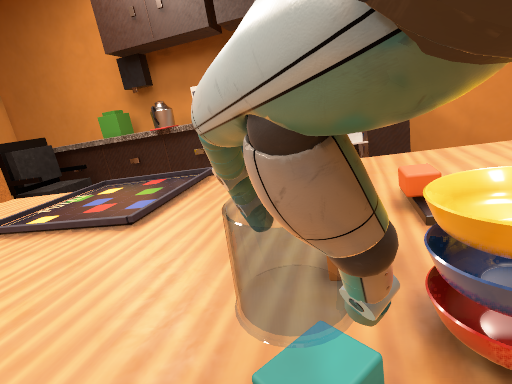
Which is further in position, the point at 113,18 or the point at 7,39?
the point at 7,39

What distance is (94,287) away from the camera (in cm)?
49.7

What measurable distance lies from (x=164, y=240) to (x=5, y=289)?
28.6 centimetres

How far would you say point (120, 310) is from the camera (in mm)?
420

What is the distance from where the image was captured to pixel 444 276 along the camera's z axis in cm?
25.3

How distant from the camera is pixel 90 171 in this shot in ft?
12.72

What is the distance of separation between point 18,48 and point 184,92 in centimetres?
279.6

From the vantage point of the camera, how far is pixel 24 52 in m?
4.62

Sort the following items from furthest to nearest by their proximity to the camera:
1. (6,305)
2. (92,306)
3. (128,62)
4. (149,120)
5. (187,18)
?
(149,120)
(128,62)
(187,18)
(6,305)
(92,306)

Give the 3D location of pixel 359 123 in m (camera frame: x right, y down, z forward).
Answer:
(0.023, -0.015, 0.066)

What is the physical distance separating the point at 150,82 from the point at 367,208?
4583mm

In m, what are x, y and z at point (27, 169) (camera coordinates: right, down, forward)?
(-2.475, -0.244, 3.280)

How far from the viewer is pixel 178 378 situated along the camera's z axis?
29.1cm

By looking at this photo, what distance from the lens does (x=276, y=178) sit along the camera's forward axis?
3.53 inches

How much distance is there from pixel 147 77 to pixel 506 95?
432.0cm

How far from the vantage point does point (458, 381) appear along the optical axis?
0.24 metres

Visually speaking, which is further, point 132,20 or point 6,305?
point 132,20

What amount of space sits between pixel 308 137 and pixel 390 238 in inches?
1.99

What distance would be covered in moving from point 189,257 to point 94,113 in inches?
193.31

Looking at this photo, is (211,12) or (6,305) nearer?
(6,305)

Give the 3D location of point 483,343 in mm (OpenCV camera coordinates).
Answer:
(170, 113, 226)

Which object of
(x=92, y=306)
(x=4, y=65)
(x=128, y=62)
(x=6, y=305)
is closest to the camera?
(x=92, y=306)

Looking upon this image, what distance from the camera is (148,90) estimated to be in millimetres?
4319
